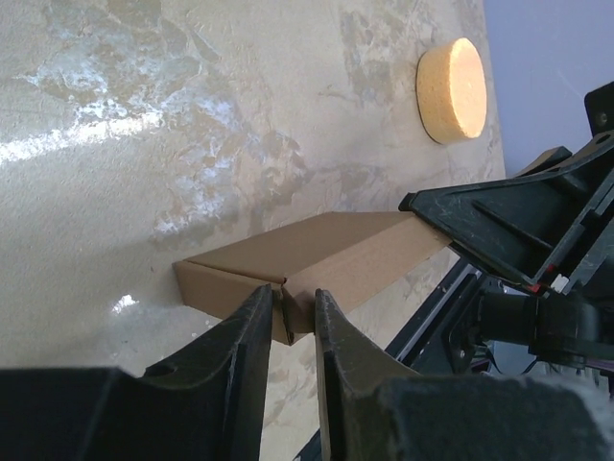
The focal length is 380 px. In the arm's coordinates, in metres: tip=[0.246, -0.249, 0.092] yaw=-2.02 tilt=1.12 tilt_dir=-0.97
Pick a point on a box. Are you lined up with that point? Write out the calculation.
Box: pixel (326, 254)
Spot straight below the gripper: (292, 295)
Offset right in the image ≈ 0.024 m
Offset up in the image ≈ 0.016 m
Image right, in the arm's axes = (cos(yaw), sin(yaw)) = (cos(-2.02), sin(-2.02)) = (-0.434, -0.901)
Image up, in the arm's axes = (-sin(yaw), cos(yaw)) = (0.901, -0.434)
Move = offset right · image right + offset up · image up = 0.024 · (-0.434, -0.901) + 0.016 · (0.901, -0.434) = (0.004, -0.029) m
Goal = tip + move = (0.246, -0.249) + (0.004, -0.029) = (0.250, -0.278) m
Distance to move = √(0.004² + (-0.029)²) = 0.029 m
Lined up (within 0.02 m)? 0.029 ≥ 0.02, so no
